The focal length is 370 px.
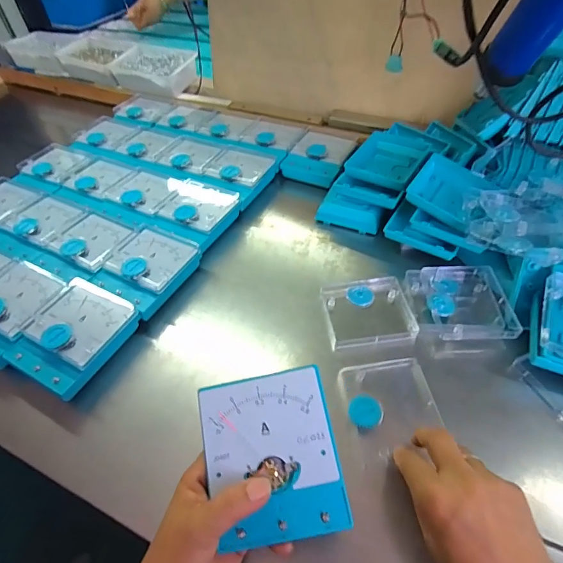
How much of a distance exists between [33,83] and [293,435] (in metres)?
1.057

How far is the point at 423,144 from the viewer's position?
0.570 m

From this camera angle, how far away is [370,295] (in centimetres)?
46.6

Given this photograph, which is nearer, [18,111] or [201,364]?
[201,364]

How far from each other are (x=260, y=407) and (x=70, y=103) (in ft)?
4.073

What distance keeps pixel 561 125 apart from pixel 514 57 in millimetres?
227

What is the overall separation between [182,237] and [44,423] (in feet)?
0.878

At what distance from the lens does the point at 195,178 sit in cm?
59.6

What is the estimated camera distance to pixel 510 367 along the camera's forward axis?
402mm

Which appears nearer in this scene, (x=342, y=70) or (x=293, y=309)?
(x=293, y=309)

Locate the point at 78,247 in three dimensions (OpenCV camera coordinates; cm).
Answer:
(-27.1, -4.6, 49.5)

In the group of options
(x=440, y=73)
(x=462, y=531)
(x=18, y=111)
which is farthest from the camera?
(x=18, y=111)

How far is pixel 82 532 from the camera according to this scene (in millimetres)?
1195

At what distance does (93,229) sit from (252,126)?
34.5 cm

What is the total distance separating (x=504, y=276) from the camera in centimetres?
44.9

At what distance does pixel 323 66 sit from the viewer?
648mm

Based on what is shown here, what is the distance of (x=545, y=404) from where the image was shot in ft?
1.217

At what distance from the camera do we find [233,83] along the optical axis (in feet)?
2.480

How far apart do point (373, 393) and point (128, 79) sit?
83.3cm

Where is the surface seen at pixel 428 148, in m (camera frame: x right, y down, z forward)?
(0.225, -0.204, 0.566)

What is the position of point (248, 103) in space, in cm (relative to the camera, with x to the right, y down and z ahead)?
(-6.7, -36.2, 75.6)

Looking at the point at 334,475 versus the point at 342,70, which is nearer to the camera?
the point at 334,475

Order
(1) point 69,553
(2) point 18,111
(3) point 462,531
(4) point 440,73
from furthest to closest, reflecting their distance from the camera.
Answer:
(1) point 69,553
(2) point 18,111
(4) point 440,73
(3) point 462,531
